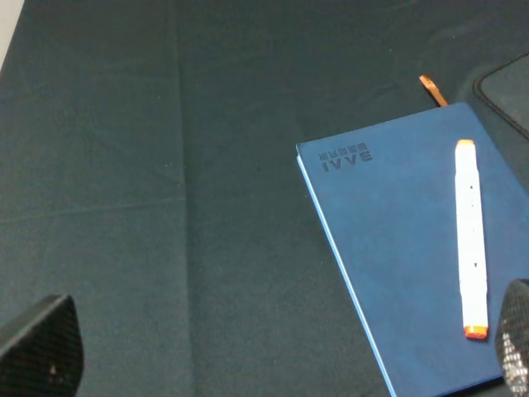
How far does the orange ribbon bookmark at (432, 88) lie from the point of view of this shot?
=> About 480 mm
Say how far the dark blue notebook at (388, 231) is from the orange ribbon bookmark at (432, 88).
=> About 170 mm
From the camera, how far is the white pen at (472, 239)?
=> About 377 mm
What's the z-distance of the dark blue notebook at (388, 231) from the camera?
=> About 388 mm
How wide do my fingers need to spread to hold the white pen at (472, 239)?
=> About 19 mm
